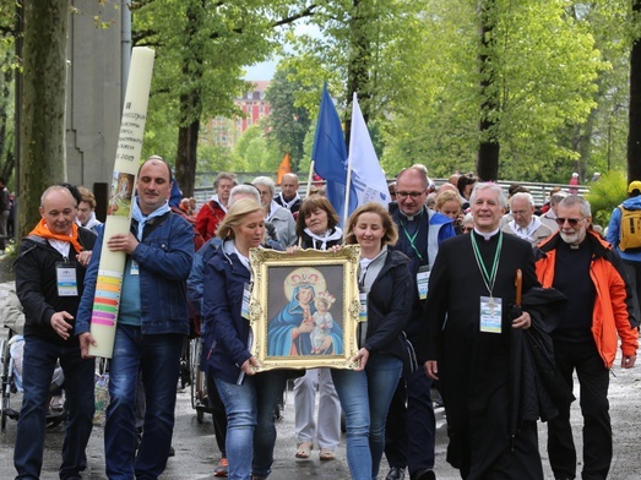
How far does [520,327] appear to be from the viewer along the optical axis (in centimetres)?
954

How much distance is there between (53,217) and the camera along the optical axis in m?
9.79

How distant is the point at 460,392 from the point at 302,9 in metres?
37.4

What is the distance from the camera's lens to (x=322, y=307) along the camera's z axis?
943cm

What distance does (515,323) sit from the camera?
953cm

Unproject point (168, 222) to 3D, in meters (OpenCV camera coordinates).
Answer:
(-0.87, -0.10, 9.64)

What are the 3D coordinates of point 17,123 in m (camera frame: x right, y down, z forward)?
(-5.03, -1.94, 27.77)

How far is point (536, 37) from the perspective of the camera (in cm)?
4768

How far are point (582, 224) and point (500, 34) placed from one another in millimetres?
34069

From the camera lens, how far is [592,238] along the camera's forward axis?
1044 cm

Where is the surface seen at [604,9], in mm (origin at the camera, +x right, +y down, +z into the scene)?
(5767, -4686, 34162)

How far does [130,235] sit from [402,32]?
3889cm

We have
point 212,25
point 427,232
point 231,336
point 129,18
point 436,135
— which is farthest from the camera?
point 436,135

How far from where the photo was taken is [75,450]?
9.90m

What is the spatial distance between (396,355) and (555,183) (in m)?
70.7

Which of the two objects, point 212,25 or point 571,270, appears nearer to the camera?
point 571,270

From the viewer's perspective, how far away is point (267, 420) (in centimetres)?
946

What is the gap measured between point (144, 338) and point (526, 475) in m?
2.30

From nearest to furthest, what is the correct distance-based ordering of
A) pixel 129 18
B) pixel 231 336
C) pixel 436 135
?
pixel 231 336
pixel 129 18
pixel 436 135

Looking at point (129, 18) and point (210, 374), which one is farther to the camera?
point (129, 18)

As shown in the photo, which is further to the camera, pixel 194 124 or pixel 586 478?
pixel 194 124

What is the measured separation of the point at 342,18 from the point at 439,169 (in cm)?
3072

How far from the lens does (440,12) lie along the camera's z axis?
77.4m
